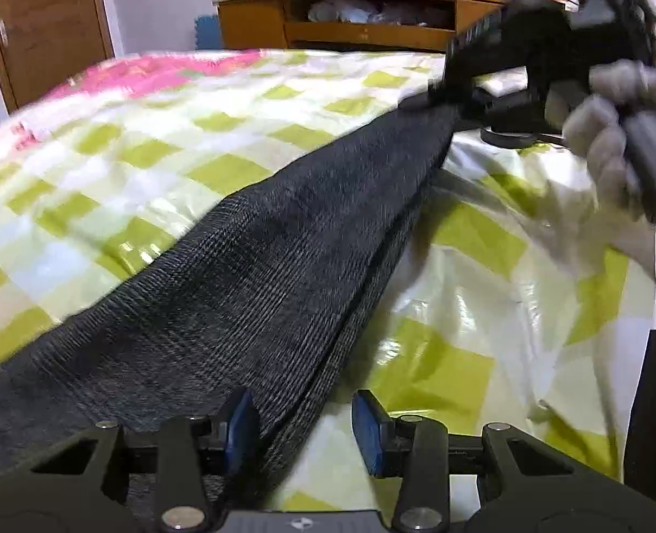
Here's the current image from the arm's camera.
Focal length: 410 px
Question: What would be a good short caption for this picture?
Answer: A black gripper lifts one end of a dark cloth above a checked plastic cover.

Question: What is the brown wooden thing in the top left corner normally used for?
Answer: Closing off a doorway

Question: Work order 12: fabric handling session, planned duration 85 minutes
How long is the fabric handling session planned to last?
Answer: 85 minutes

Question: How far does the camera sit from the point seen at (200, 316)?
Answer: 17.4 centimeters

Question: Next, the distance between the point seen at (200, 316) and the point at (142, 2).
Answer: 283.8 centimeters

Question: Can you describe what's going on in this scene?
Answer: A dark grey piece of fabric is stretched over a surface covered with a shiny green-and-white checked sheet, its far end held up by a black gripper beside a gloved hand. Another black gripper with two open jaws sits at the bottom of the view. Wooden furniture and a brown door are visible in the background.

Question: Estimate the distance from the camera to the point at (312, 415).
Answer: 15.5 centimeters

